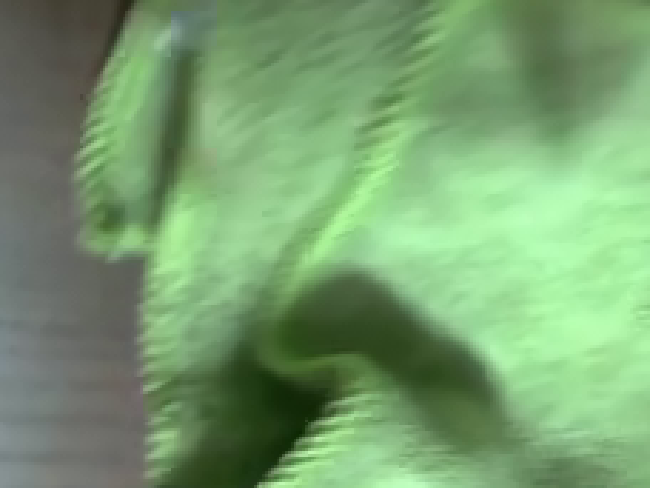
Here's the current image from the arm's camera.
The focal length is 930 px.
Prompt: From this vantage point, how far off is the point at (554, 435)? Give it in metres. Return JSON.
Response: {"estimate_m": 0.164}

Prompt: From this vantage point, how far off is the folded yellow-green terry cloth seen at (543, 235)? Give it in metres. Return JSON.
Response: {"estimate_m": 0.140}

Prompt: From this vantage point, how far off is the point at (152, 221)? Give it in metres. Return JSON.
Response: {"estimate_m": 0.138}

